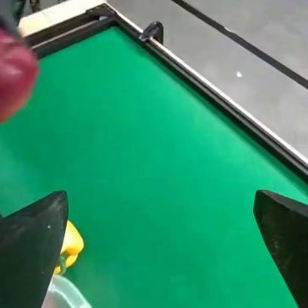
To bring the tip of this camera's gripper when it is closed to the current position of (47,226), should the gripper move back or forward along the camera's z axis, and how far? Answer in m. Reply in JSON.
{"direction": "back", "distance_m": 0.024}

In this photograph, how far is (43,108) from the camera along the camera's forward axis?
1.815ft

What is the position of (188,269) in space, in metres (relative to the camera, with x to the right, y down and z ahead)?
(0.048, 0.162, 0.394)

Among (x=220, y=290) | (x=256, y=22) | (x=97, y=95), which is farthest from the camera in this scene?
(x=256, y=22)

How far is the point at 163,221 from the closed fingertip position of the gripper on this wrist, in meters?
0.333

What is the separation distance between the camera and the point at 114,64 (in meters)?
0.634

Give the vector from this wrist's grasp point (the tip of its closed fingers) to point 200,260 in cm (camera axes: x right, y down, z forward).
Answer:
(6.1, 13.4, 29.2)

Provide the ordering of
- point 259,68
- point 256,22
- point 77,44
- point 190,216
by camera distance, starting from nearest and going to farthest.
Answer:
point 190,216
point 77,44
point 259,68
point 256,22

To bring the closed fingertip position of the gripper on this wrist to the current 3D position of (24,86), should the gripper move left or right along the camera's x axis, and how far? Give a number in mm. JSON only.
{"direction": "left", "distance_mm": 100}

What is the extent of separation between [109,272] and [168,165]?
0.652 feet

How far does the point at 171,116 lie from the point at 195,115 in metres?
0.047

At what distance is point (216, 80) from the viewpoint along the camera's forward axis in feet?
5.998

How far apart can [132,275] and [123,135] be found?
0.247 m

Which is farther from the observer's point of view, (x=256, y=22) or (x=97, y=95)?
(x=256, y=22)

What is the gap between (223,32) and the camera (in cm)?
213.9

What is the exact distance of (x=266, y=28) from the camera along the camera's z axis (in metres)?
2.177

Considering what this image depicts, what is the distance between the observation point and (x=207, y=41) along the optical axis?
6.773ft

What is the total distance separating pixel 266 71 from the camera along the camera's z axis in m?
1.892

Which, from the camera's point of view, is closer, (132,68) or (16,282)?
(16,282)

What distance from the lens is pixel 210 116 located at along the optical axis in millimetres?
553

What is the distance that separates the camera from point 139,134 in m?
0.523

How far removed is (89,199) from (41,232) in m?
0.377

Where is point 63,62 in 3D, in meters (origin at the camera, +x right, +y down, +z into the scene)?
(-0.212, -0.213, 0.634)

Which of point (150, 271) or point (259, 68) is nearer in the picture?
point (150, 271)

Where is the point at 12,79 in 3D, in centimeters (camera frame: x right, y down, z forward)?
(-9.9, -5.2, 18.9)

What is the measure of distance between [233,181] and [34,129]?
1.243ft

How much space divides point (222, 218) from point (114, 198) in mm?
172
